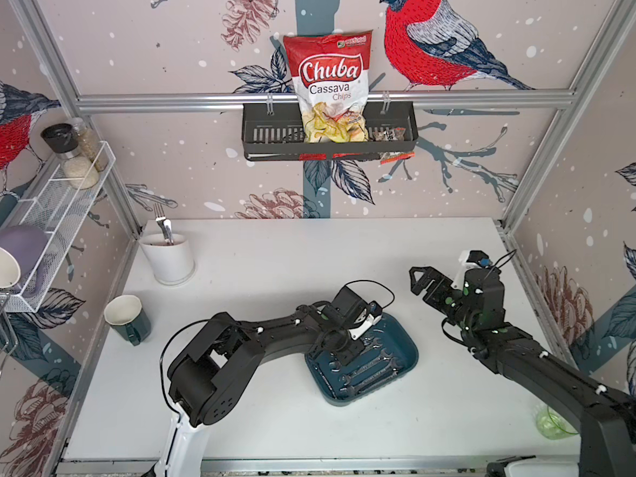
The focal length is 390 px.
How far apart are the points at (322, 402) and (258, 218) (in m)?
0.618
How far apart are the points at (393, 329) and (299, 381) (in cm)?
25.6
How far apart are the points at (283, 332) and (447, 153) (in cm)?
79.5
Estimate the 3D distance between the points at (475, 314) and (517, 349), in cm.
9.1
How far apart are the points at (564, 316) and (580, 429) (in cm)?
68.0
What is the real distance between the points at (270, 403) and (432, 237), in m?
0.708
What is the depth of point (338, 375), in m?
0.915
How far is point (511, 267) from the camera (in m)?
1.136
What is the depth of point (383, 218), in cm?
127.2
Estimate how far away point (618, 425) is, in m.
0.432
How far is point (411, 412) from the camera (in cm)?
86.8
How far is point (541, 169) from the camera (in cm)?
109.2
